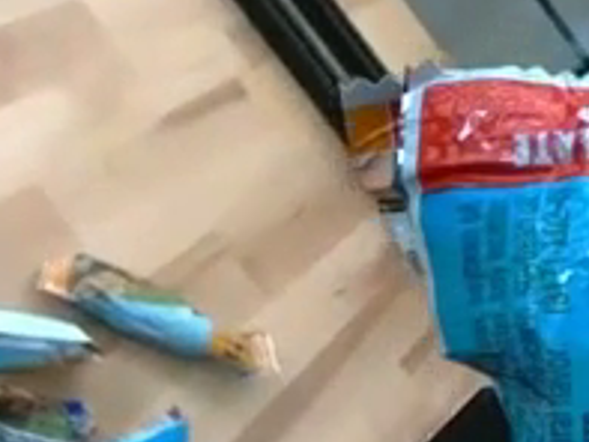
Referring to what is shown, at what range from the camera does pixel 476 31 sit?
2596mm

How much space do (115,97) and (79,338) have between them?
0.579 ft

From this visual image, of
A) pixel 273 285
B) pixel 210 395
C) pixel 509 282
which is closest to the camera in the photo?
pixel 509 282

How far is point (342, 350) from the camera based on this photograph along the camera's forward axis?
2.062 ft

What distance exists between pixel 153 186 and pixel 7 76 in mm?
98

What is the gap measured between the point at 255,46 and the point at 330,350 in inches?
9.01

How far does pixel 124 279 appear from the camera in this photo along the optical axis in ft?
1.77

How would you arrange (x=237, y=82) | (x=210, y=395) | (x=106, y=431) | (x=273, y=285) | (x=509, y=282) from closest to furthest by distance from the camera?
(x=509, y=282) < (x=106, y=431) < (x=210, y=395) < (x=273, y=285) < (x=237, y=82)

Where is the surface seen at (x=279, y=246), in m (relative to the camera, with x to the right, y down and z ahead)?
(-0.007, 0.017, 0.638)

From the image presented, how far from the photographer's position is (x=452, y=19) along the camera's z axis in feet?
8.38

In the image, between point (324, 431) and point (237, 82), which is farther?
point (237, 82)

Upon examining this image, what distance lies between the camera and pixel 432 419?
0.65 m

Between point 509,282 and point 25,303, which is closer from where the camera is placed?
point 509,282

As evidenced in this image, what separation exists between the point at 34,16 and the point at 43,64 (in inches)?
1.31

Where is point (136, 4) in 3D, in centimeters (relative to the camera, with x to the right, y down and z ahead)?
(-9.7, -13.9, 65.8)

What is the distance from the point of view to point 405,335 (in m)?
0.67

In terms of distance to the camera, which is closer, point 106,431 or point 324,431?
point 106,431

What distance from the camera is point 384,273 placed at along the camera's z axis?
2.243 ft

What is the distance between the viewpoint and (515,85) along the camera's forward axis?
8.3 centimetres

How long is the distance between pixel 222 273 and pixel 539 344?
53.0 cm

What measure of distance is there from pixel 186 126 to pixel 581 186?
0.57 m

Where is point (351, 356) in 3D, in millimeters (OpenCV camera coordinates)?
(38, 88, 630)

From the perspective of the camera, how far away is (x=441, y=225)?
0.272ft
